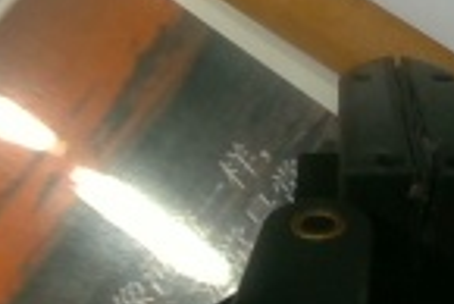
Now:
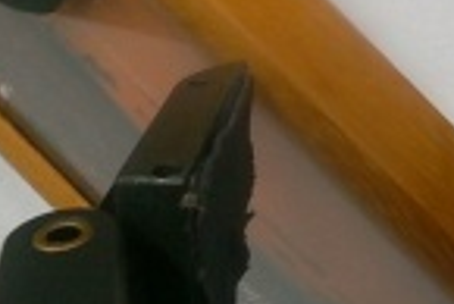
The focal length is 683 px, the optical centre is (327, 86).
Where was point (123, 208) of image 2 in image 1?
on the gripper
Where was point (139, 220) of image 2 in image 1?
on the gripper
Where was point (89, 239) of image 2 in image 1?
on the gripper
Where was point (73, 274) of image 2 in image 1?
on the gripper
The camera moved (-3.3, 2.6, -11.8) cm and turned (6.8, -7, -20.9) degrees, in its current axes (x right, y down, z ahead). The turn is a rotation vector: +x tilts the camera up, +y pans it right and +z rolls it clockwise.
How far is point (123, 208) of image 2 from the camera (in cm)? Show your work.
In image 1: it moves with the camera, so can't triangulate
Estimated depth ≈ 7.3 cm
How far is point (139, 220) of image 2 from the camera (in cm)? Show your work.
In image 1: it moves with the camera, so can't triangulate
Estimated depth ≈ 7.3 cm
